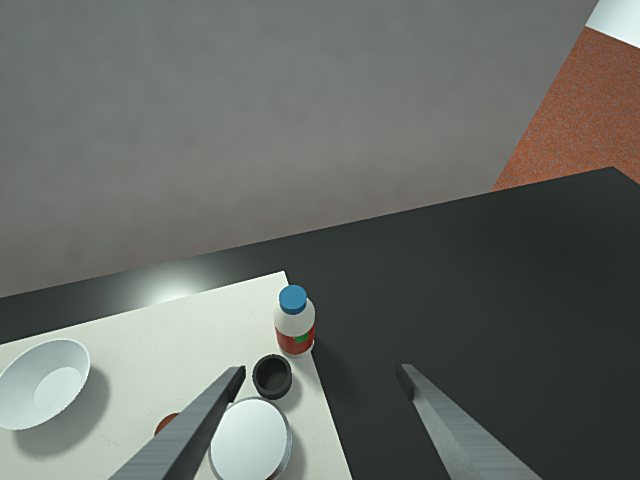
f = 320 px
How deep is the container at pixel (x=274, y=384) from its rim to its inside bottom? approx. 0.02 m
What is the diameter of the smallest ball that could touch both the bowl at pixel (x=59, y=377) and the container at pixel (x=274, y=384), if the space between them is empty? approx. 0.18 m
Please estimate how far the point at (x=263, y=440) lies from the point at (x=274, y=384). approx. 0.07 m
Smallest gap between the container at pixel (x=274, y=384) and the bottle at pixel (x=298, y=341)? approx. 0.01 m
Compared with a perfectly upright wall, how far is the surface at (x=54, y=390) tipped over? approx. 90°
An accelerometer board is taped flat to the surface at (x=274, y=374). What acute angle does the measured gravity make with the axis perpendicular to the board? approx. 0°
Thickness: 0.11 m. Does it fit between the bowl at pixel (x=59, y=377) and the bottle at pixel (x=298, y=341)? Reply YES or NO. YES
